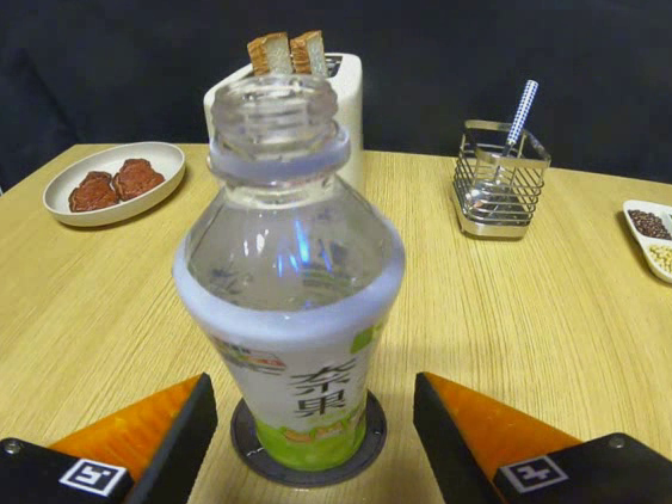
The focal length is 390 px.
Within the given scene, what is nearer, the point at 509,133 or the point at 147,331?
the point at 147,331

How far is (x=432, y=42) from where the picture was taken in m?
0.426

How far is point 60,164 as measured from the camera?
59.8 cm

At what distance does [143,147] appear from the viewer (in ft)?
1.697

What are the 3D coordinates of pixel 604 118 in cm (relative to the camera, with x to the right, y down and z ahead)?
(39.3, -21.0, 43.7)

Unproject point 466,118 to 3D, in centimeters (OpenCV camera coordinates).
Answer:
(18.2, -20.7, 49.1)

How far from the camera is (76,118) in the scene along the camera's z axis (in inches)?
24.75

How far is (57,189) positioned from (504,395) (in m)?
0.579

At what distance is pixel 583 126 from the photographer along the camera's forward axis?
0.455 meters

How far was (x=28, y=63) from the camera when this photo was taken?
0.554 meters

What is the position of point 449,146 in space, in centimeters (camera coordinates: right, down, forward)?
(16.4, -17.0, 52.4)

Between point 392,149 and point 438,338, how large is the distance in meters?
0.372

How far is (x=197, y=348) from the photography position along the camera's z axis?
10.09 inches

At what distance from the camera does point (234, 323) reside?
9.0 cm

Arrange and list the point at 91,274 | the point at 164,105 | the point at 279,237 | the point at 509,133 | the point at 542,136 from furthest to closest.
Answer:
the point at 164,105
the point at 542,136
the point at 509,133
the point at 91,274
the point at 279,237

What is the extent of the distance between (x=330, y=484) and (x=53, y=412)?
190 millimetres

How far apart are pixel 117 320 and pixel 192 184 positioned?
277 mm

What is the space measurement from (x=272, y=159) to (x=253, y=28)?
20.20 inches

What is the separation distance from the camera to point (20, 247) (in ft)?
1.206

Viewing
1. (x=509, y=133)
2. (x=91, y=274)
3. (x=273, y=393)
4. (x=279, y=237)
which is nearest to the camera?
(x=279, y=237)

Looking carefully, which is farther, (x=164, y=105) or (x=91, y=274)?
(x=164, y=105)

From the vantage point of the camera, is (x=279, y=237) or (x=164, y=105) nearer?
(x=279, y=237)

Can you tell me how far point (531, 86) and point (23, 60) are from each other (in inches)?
37.98
